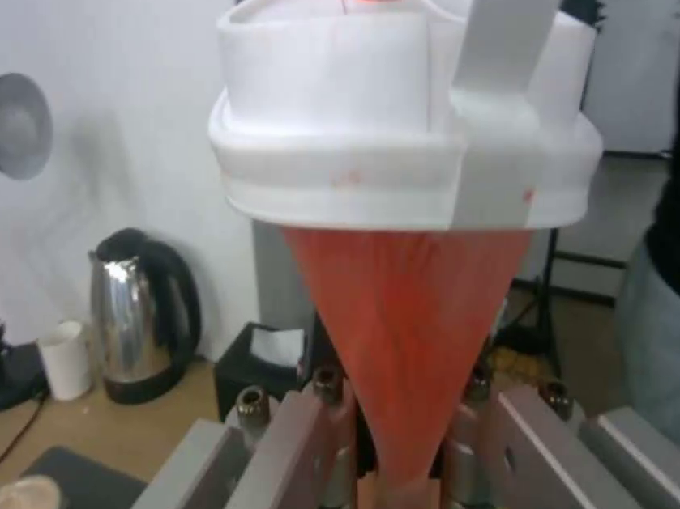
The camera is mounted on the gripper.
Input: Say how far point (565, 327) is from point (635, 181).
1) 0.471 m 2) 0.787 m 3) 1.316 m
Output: 2
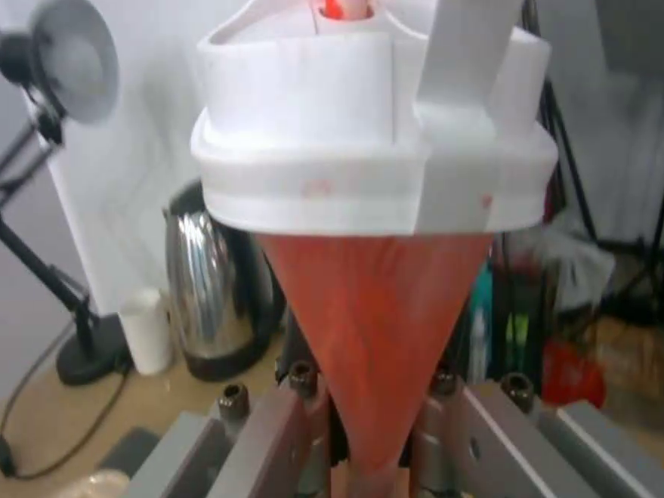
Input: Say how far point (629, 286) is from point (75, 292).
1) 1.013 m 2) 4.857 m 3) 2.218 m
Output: 3
